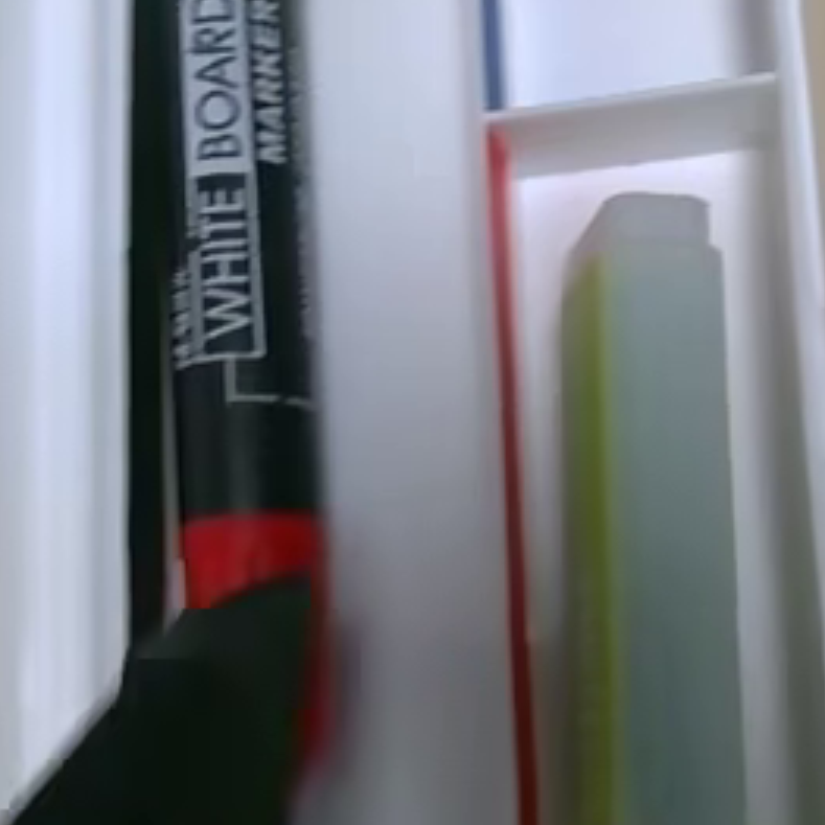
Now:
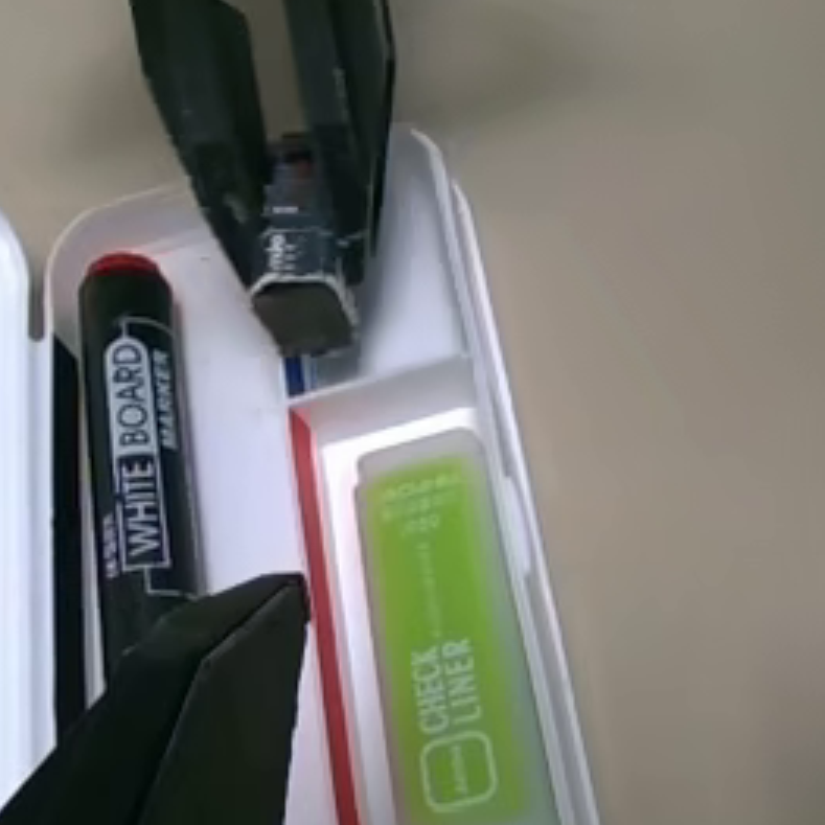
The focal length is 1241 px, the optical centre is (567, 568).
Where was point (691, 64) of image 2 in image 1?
out of view
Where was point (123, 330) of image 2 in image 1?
out of view
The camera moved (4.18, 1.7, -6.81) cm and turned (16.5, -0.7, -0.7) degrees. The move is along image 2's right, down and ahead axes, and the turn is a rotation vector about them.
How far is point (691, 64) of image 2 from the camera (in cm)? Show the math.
In image 1: out of view, so can't triangulate
Depth ~ 26.6 cm
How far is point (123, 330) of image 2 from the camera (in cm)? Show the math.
In image 1: out of view, so can't triangulate
Depth ~ 23.9 cm
